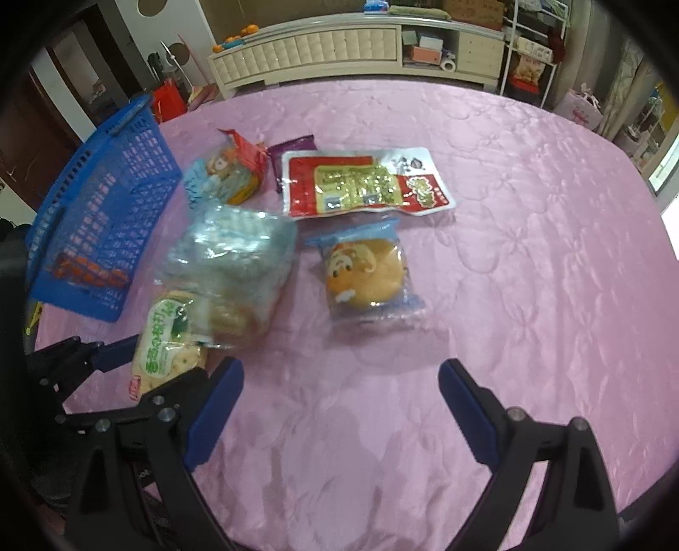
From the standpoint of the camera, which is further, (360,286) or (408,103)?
(408,103)

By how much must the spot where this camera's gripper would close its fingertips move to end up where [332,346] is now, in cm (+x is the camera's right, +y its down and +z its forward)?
(-0.6, 0.2, 3.9)

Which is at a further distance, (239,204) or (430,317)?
(239,204)

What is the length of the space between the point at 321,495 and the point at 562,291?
0.24 metres

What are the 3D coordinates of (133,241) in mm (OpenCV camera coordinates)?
(-250, -56, 236)

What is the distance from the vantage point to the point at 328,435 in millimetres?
145

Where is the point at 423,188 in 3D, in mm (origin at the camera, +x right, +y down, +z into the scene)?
(71, -86, 205)

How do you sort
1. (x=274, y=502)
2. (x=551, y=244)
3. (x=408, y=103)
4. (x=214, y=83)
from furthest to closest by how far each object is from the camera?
(x=214, y=83) → (x=408, y=103) → (x=551, y=244) → (x=274, y=502)

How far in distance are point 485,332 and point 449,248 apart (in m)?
0.07

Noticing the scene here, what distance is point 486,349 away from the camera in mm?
152

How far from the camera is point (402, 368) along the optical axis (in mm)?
156

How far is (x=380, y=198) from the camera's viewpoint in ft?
0.66

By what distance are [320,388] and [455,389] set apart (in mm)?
93

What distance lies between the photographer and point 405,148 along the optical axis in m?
0.24

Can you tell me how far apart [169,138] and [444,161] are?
1.534 ft

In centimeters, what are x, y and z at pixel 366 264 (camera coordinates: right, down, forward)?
(1.6, -1.5, 15.9)

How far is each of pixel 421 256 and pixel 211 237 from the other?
0.15 metres

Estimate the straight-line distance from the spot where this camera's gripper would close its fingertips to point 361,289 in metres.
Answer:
0.05

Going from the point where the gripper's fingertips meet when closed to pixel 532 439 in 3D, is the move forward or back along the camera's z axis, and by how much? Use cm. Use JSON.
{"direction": "back", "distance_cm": 7.7}

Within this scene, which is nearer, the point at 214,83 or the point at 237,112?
the point at 237,112

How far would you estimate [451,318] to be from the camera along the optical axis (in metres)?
0.17

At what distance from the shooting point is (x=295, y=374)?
0.538 ft

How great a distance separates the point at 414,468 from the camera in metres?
0.13

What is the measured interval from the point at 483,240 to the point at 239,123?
1.181 ft

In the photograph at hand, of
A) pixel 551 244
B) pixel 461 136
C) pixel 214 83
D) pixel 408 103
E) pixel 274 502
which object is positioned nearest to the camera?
pixel 274 502

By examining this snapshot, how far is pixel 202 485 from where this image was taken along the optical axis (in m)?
0.13

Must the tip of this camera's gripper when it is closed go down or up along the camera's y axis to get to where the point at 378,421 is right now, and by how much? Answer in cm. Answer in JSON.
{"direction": "down", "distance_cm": 4.7}
